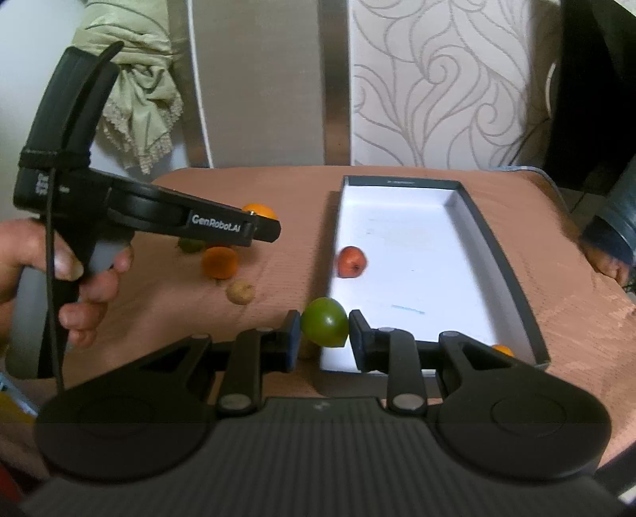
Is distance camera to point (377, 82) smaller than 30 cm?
No
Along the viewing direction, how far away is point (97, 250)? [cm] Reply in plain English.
Seen from the camera, point (97, 250) lies at a depth of 13 cm.
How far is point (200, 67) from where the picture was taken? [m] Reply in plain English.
The distance between the lens and point (200, 67) is 0.52 m.
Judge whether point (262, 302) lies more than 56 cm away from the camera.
No
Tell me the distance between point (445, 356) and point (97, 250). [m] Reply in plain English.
The estimated distance from point (97, 250) to point (445, 356) is 0.18 m.
